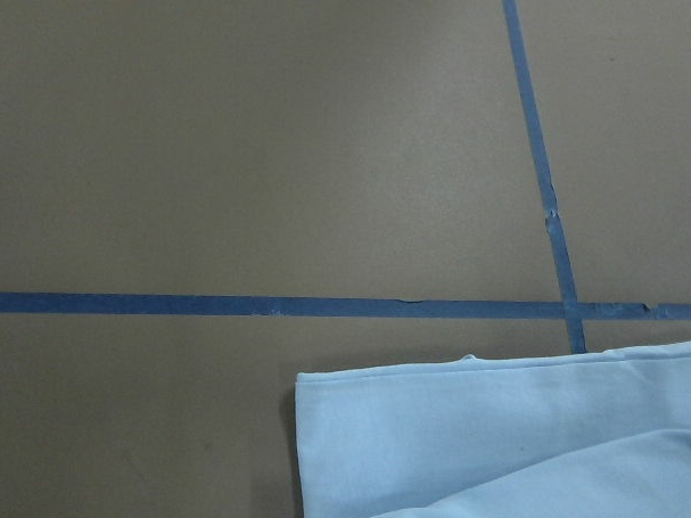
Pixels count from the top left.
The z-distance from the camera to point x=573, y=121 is 35 cm.
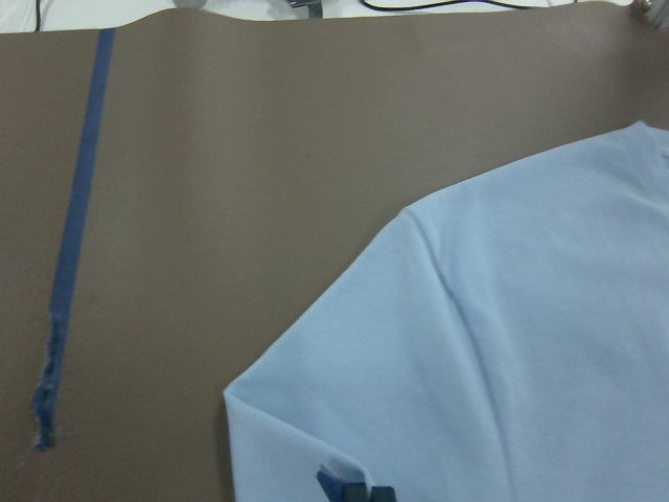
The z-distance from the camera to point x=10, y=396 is 21 cm.
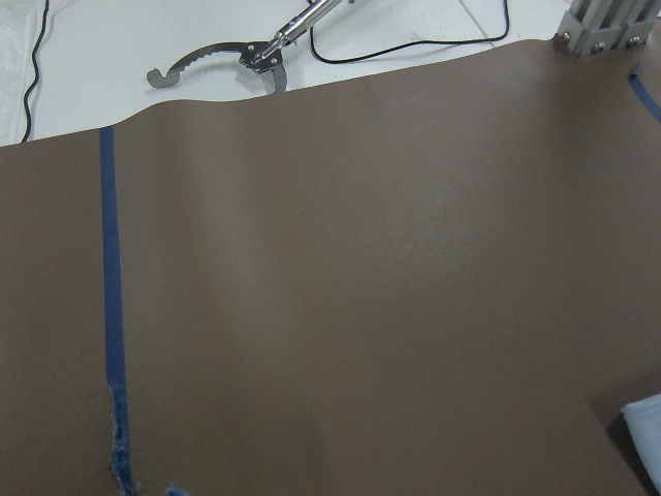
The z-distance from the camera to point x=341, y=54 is 57 cm.
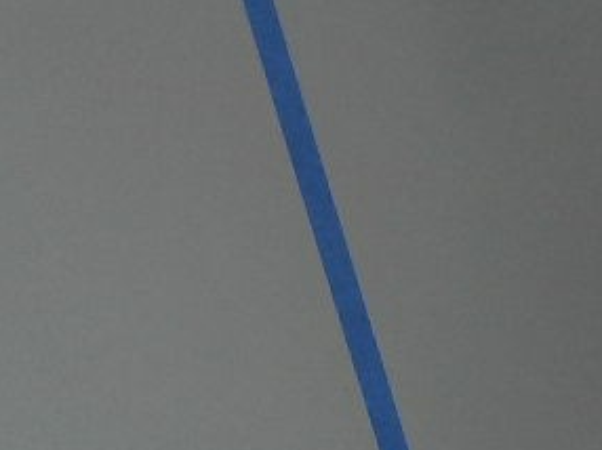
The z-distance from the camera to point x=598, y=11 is 34 cm.
